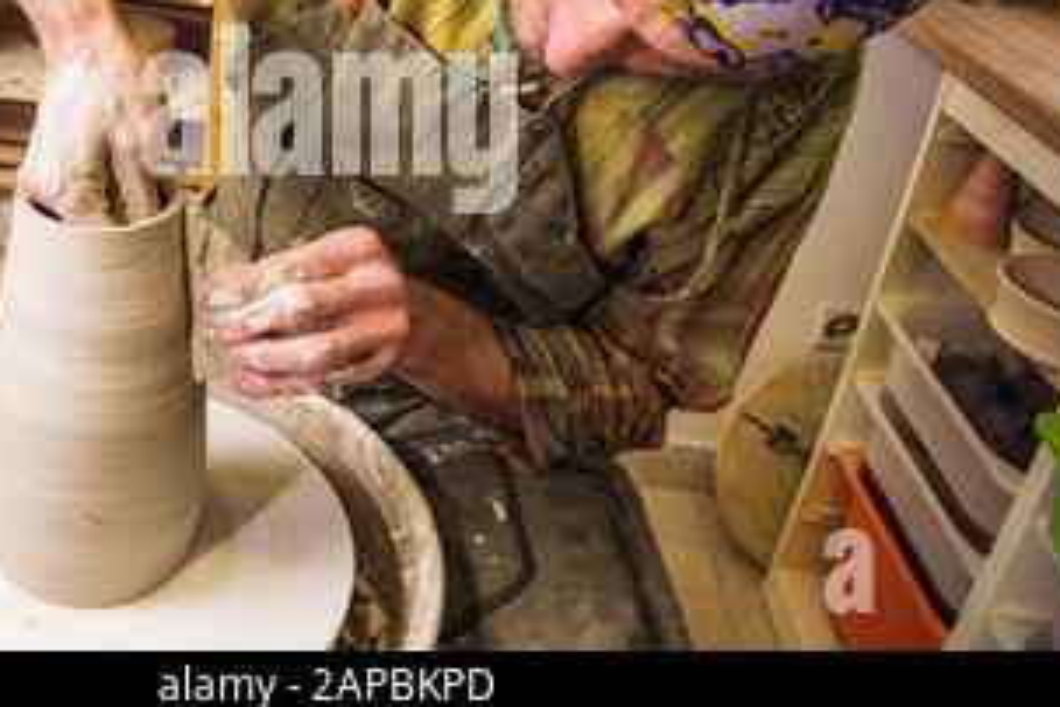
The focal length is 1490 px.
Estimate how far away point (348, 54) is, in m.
1.18
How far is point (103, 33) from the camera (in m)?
0.97
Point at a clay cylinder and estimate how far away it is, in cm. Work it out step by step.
Position in the image: (92, 411)
Edges: (89, 607), (96, 229)
Size in the image = √((96 − 89)² + (607 − 229)²) = 378 px
True size ≈ 24.8 cm
Depth = focal length × true size ÷ size in the image = 1490 × 24.8 ÷ 378 = 97.8 cm
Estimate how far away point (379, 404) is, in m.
1.25
